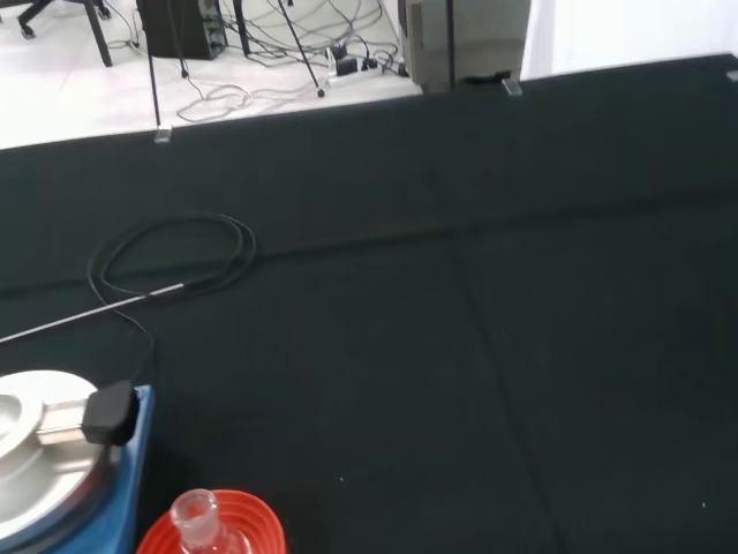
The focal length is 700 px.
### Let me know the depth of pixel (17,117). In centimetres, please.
approximately 234.6 centimetres

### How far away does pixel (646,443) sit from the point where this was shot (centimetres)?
approximately 53.3 centimetres

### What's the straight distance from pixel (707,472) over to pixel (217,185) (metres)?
approximately 0.605 metres

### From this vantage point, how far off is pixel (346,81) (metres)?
approximately 2.411 metres

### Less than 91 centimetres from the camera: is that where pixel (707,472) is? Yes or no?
yes

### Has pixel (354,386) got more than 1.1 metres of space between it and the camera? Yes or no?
no

